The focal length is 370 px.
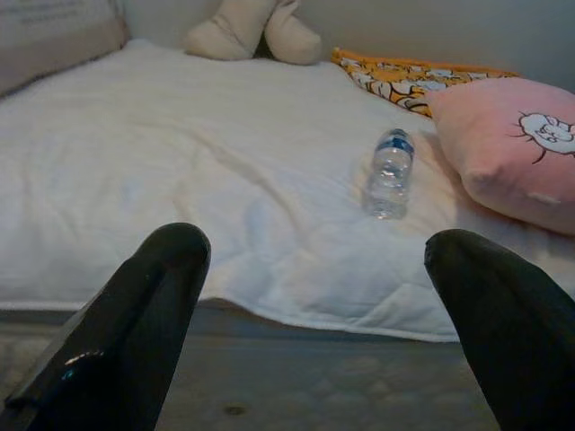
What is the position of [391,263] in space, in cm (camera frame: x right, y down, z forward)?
(11.5, 5.5, 41.9)

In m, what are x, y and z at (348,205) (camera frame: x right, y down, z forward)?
(0.077, -0.014, 0.487)

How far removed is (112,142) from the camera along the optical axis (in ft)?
1.82

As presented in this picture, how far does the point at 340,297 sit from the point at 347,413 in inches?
7.26

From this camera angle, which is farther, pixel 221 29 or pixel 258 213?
pixel 221 29

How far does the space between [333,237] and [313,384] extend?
0.18m

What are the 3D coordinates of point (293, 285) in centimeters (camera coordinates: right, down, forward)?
(0.3, 7.4, 38.8)

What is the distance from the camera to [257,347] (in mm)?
396

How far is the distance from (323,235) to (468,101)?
1.100 feet

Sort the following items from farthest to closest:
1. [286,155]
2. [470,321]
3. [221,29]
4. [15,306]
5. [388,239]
1. [221,29]
2. [286,155]
3. [388,239]
4. [15,306]
5. [470,321]

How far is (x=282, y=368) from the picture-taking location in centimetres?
41.6

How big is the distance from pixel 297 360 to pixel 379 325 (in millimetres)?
99

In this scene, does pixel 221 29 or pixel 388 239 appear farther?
pixel 221 29

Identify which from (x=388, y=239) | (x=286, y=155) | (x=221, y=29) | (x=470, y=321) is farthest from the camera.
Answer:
(x=221, y=29)

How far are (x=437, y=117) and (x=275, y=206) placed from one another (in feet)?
1.20

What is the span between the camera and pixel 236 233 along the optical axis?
1.341ft

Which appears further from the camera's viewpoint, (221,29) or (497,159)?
(221,29)

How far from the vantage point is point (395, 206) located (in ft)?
1.62

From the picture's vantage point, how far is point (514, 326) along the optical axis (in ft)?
0.23

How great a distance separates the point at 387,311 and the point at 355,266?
59 mm

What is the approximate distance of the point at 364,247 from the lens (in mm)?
428

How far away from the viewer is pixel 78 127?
1.937 ft

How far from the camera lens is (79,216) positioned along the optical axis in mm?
396
